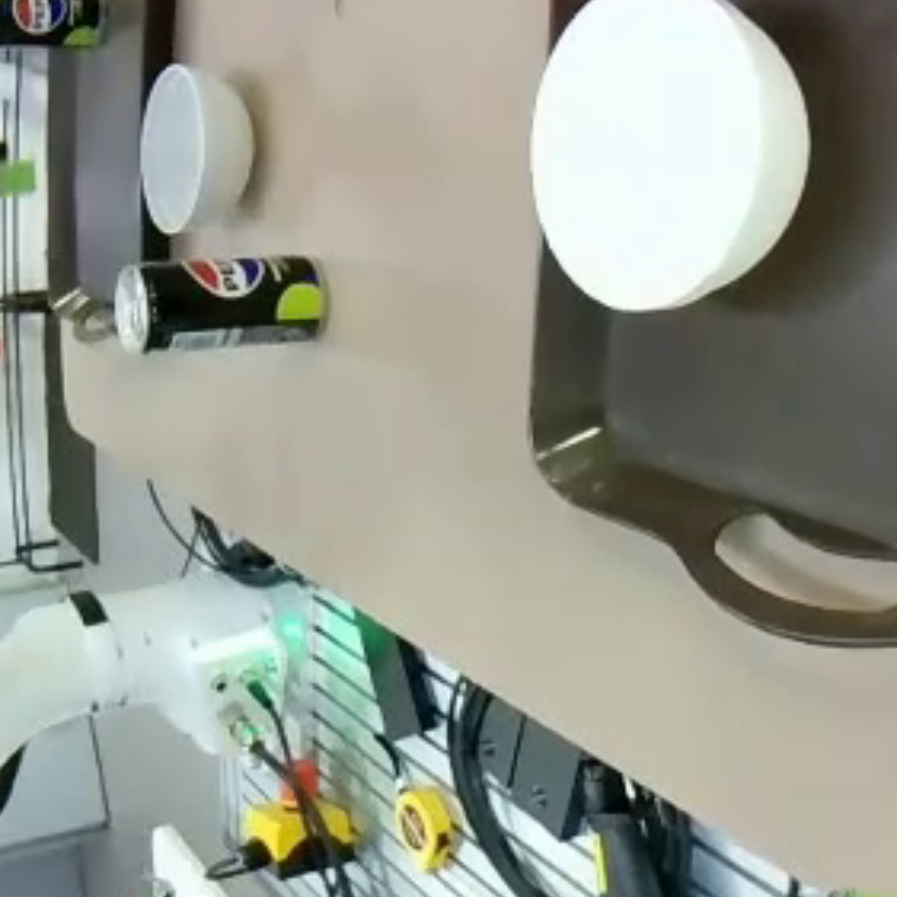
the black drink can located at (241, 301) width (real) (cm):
5
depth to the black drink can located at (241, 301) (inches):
25
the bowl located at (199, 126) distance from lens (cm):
66
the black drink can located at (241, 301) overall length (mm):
120
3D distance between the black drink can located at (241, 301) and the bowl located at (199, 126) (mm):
136
